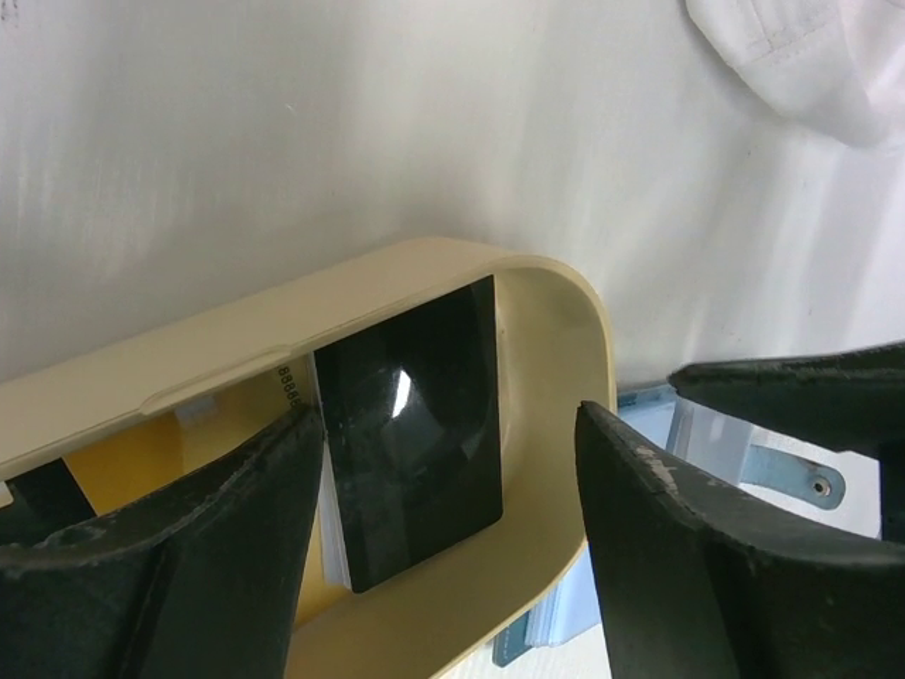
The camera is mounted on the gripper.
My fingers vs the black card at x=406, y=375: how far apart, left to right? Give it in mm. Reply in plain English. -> For the fingers to line up with the black card at x=406, y=375, the hand should shift 10 mm to the left.
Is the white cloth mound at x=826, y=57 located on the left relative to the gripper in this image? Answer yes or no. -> no
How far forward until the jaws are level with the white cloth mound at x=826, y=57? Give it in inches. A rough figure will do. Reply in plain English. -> Moving straight along its axis, the tool tip reaches the level of the white cloth mound at x=826, y=57 after 5 in.
